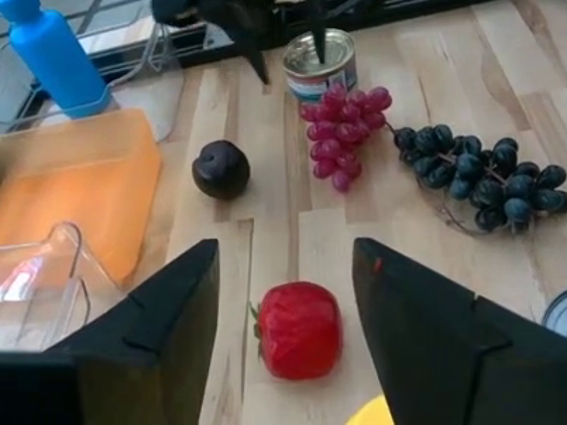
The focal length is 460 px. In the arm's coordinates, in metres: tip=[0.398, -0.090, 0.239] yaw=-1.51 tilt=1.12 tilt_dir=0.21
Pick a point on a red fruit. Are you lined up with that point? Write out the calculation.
Red fruit: pixel (301, 331)
Spot straight below the gripper: below the image
Error right in the image: about -0.032 m
Error up in the image: about 0.069 m
Image right, in the arm's axes = (cos(yaw), sin(yaw)) = (cos(-1.51), sin(-1.51)) = (0.061, -0.998)
Image up, in the arm's axes = (-sin(yaw), cos(yaw)) = (0.998, 0.061)
Move = error right * image right + error up * image up = -0.032 * (0.061, -0.998) + 0.069 * (0.998, 0.061) = (0.067, 0.036) m
Target = tip + move = (0.398, -0.090) + (0.067, 0.036) = (0.465, -0.054) m
Length of the move = sqrt(0.067^2 + 0.036^2) = 0.076 m
Lined up (within 0.02 m)? 0.076 >= 0.02, so no
